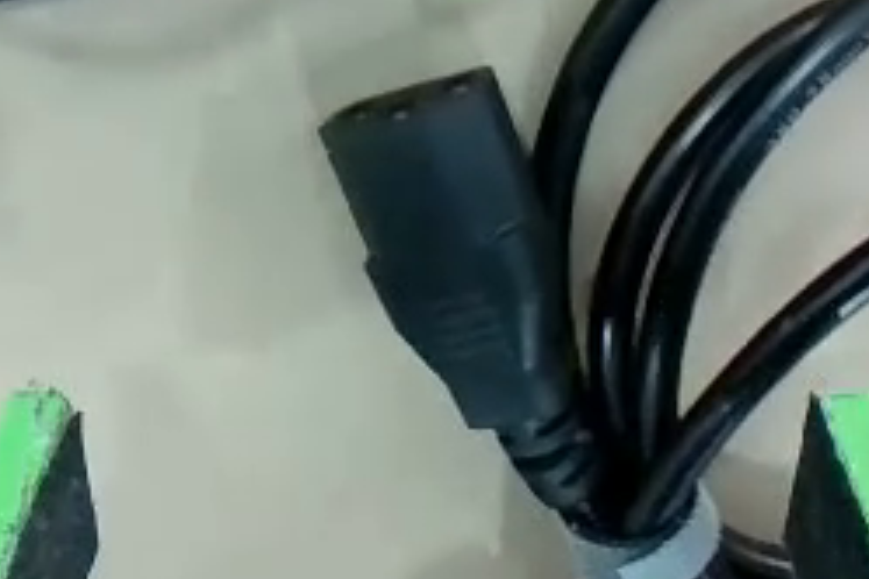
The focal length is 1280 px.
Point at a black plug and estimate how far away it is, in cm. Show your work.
Location: (451, 252)
Edges: (379, 293), (550, 232)
Span in the image = √((550 − 379)² + (293 − 232)²) = 182 px
True span ≈ 2.3 cm
Depth = focal length × true span / span in the image = 1280 × 2.3 / 182 = 16.2 cm
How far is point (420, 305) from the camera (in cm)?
15.7
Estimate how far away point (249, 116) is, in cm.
16.6
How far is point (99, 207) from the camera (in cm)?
16.8
